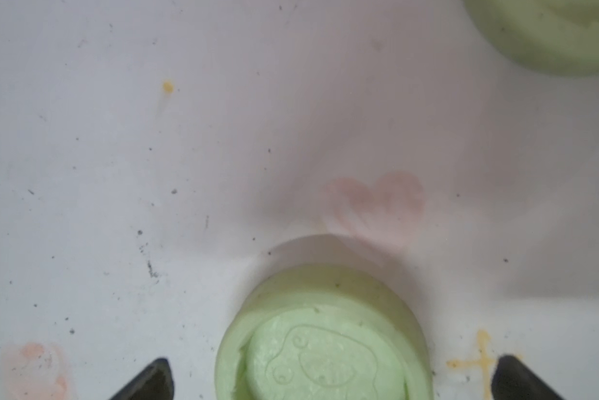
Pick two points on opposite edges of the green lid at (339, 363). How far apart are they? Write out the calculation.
Actual span ≈ 7.7 cm
Opposite edges: (216, 363), (428, 363)
Span in the image = 428 − 216 = 212 px
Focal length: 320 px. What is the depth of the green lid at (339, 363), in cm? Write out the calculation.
Distance from the camera = focal length × actual span / span in the image = 320 × 7.7 / 212 = 11.6 cm
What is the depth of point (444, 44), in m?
0.105
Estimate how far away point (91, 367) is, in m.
0.150
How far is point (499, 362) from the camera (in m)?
0.092
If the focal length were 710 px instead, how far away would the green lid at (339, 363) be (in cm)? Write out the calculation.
Distance from the camera = focal length × actual span / span in the image = 710 × 7.7 / 212 = 25.8 cm
